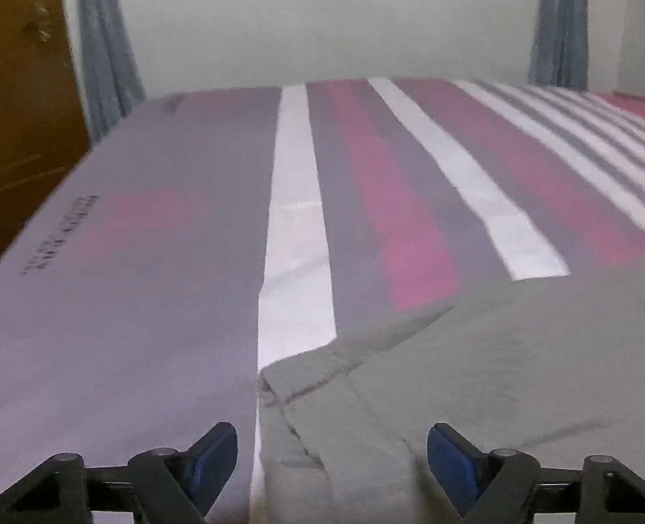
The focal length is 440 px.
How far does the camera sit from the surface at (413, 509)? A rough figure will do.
12 cm
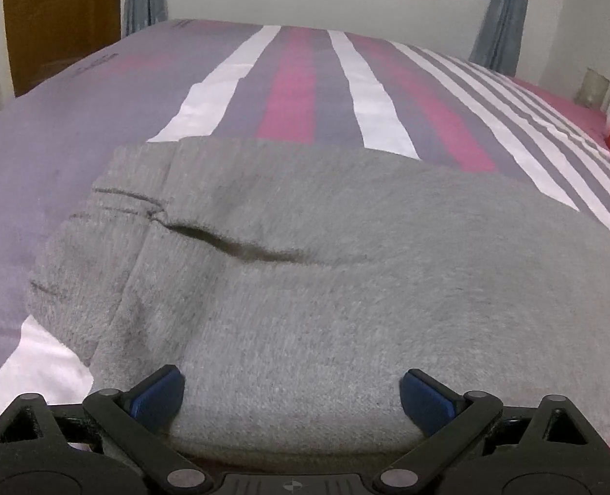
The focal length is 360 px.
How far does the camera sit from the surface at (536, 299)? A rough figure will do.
20 cm
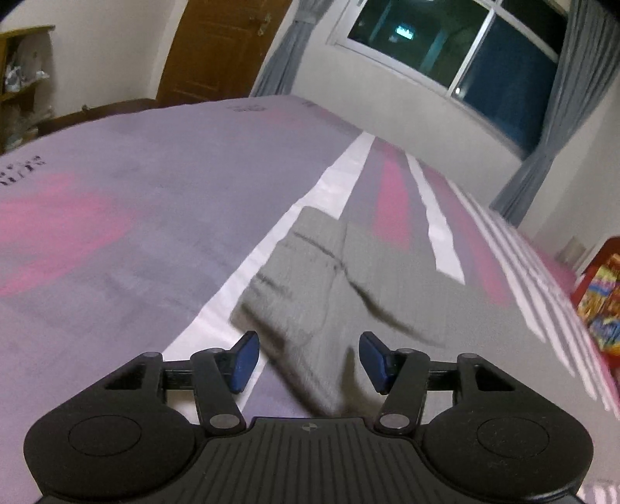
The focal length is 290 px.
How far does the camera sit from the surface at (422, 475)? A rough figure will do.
4 cm
